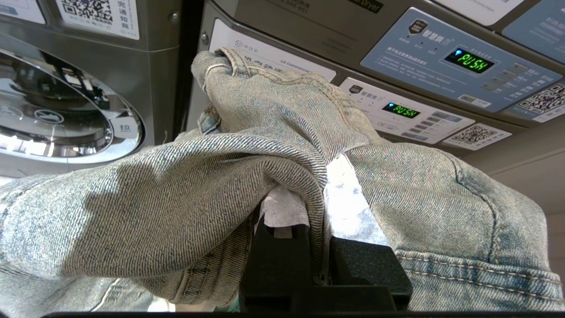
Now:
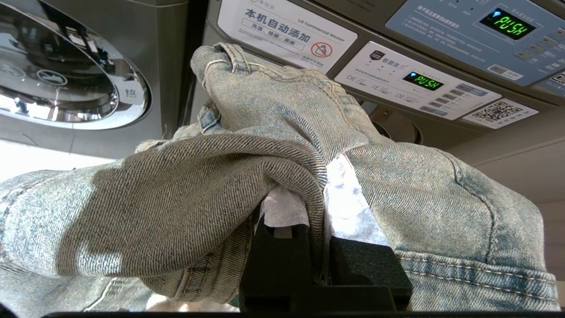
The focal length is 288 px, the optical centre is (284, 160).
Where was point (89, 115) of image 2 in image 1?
[84, 149]
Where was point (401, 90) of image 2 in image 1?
[382, 118]
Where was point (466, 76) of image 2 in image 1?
[440, 105]
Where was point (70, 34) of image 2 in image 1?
[66, 74]
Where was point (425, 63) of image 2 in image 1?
[401, 94]
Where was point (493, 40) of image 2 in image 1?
[459, 74]
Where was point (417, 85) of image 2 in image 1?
[396, 114]
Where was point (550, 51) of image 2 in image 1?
[511, 82]
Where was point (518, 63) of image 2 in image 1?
[485, 93]
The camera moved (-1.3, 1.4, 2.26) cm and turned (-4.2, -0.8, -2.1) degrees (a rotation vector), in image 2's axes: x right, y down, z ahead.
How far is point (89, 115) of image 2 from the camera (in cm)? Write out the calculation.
In image 1: (84, 149)
Lens distortion: small
Corrected for the turn = (84, 149) rotated by (4.2, 0.8, 2.1) degrees = (90, 121)
Parallax in y = 121 − 115 = 6 px, too small to triangulate
Estimated depth ≈ 74.7 cm
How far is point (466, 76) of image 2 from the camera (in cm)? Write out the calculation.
In image 1: (440, 105)
Lens distortion: small
Corrected for the turn = (440, 105) rotated by (4.2, 0.8, 2.1) degrees = (450, 88)
Parallax in x = 450 − 466 = -16 px
Pixels from centre = 450 − 284 = 166 px
Depth = (focal length × move right − pixels from centre × move ahead) / parallax = (288 × (-1.3) − 166 × 2.26) / (-16) = (-374.4 − 375.16) / (-16) = -749.56 / (-16) = 46.8 cm
